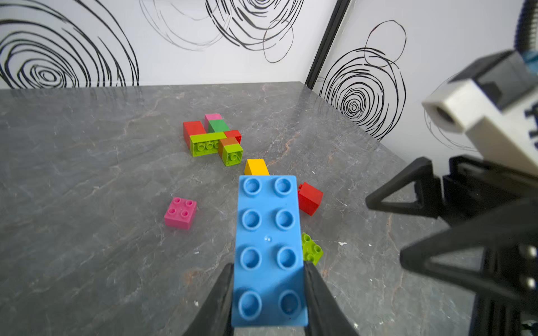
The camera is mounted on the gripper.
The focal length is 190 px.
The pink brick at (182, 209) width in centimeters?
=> Somewhere near 3.5 centimetres.
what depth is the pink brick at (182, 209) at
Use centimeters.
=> Its depth is about 25.6 centimetres.
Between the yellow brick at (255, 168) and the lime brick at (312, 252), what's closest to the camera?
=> The lime brick sits closer.
